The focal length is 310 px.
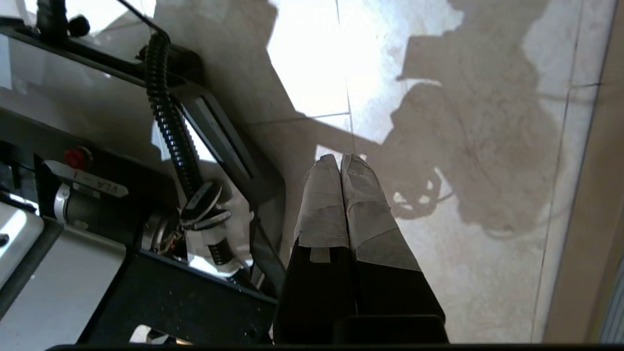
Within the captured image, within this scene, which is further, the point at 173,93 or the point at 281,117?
the point at 281,117

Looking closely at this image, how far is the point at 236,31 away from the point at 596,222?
0.666 m

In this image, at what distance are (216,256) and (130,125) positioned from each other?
0.588 feet

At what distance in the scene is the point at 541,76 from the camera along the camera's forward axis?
1.525ft

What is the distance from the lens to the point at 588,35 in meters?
0.431

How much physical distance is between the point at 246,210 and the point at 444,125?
36.0cm

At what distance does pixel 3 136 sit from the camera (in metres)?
0.395

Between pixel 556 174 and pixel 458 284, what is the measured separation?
283 mm

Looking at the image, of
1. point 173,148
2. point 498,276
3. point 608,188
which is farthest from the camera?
point 498,276

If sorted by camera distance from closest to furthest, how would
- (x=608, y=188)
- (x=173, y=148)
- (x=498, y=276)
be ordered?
(x=173, y=148)
(x=608, y=188)
(x=498, y=276)

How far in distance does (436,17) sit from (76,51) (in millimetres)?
474

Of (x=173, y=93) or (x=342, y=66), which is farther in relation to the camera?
(x=342, y=66)

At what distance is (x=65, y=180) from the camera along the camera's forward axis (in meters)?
0.417

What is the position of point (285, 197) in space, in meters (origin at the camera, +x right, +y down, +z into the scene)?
(-0.052, 0.040, 0.611)

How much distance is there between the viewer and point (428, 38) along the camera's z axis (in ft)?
1.565

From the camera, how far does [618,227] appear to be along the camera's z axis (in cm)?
44.7

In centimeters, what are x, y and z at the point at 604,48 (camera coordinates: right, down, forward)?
(41.7, -18.2, 43.4)

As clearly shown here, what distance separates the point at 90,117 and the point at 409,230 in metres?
0.555

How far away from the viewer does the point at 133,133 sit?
1.178 ft

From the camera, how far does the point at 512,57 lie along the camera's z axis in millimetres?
462

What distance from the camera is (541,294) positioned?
62.1 cm

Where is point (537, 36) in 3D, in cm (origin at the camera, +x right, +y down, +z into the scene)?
(32.9, -20.4, 44.4)

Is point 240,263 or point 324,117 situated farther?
point 324,117
